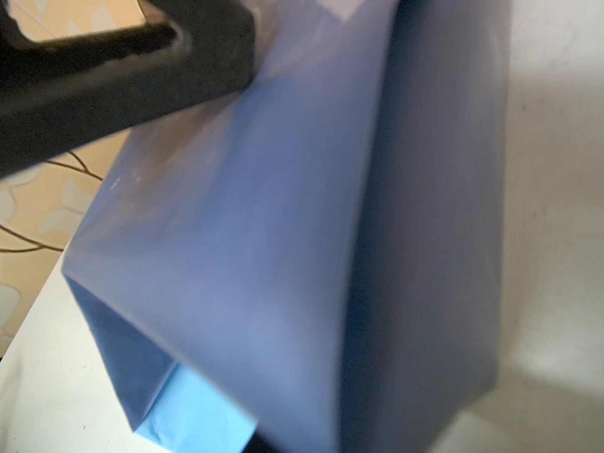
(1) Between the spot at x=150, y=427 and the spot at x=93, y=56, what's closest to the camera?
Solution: spot at x=93, y=56
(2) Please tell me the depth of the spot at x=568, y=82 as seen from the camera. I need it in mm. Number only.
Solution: 80
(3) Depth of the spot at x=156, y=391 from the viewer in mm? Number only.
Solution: 144
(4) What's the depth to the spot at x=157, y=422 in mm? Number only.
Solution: 145
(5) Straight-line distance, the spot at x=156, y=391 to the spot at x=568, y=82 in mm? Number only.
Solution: 224
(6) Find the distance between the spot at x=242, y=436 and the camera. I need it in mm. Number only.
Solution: 112
